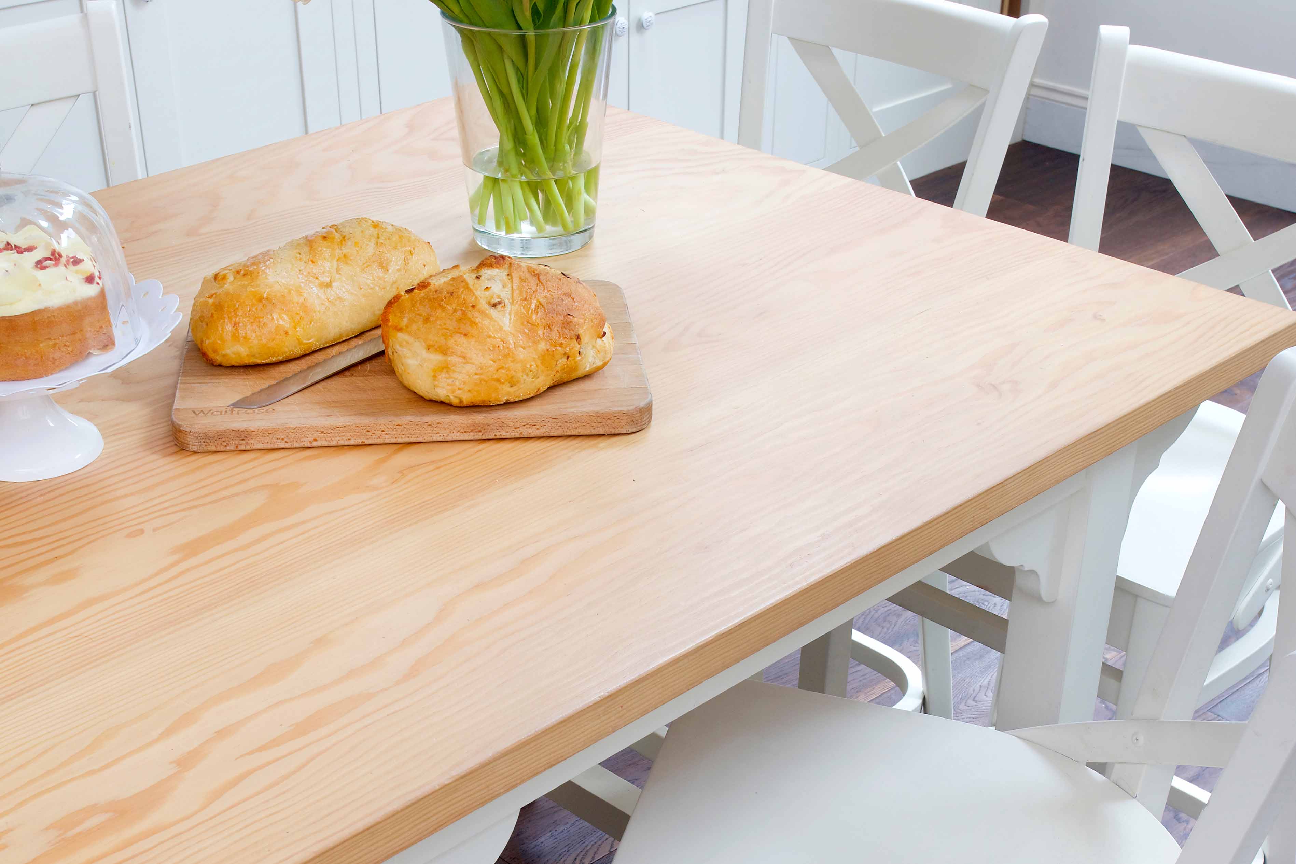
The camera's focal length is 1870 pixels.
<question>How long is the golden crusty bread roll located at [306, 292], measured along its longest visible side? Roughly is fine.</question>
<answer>Around 20 cm</answer>
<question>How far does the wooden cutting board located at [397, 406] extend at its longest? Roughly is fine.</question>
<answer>Around 35 cm</answer>
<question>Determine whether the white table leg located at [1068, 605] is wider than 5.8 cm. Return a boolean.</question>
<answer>True</answer>
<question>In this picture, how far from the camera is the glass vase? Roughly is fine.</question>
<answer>Around 157 cm</answer>
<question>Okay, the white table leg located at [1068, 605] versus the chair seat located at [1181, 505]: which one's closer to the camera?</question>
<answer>The white table leg</answer>
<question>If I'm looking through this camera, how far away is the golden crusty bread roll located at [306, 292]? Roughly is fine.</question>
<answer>Around 144 cm</answer>
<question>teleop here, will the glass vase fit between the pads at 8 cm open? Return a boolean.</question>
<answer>False</answer>
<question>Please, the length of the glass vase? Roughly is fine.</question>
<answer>Around 19 cm</answer>
